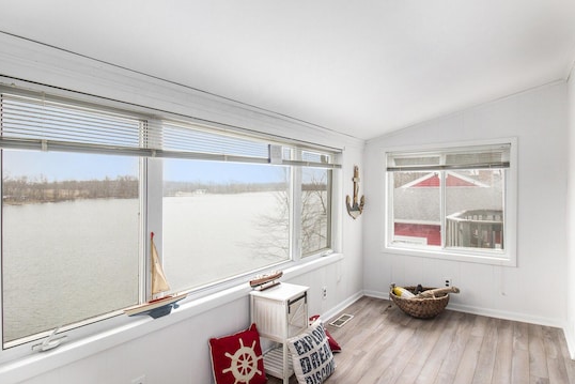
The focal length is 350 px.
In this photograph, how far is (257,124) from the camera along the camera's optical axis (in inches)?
111

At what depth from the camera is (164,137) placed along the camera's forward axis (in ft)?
7.33

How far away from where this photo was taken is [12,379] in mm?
1542

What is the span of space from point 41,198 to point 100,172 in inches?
12.1

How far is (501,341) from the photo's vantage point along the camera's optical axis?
3.23 m

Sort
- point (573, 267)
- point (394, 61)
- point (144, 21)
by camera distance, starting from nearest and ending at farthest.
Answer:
point (144, 21) → point (394, 61) → point (573, 267)

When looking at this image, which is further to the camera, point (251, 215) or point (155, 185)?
point (251, 215)

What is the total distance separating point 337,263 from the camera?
403 centimetres

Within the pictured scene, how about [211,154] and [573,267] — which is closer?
[211,154]

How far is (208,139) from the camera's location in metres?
2.53

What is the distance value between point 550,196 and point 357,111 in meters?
2.24

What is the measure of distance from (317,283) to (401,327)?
3.17ft

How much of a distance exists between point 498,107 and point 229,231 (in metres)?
3.23

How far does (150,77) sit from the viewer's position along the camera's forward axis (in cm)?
202

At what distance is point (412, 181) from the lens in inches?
176

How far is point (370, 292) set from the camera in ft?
15.3

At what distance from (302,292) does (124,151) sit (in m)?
1.63

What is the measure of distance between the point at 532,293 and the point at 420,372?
1.87m

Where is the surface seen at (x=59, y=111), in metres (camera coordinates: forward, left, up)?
(1.76, 1.10, 0.39)

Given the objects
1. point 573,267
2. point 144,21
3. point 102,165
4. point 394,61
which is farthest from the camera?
point 573,267

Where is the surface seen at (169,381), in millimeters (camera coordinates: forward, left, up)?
(2157, 711, -1144)

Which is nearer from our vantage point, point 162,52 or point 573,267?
point 162,52

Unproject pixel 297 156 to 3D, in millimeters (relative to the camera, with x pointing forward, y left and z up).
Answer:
(3442, -103, 344)
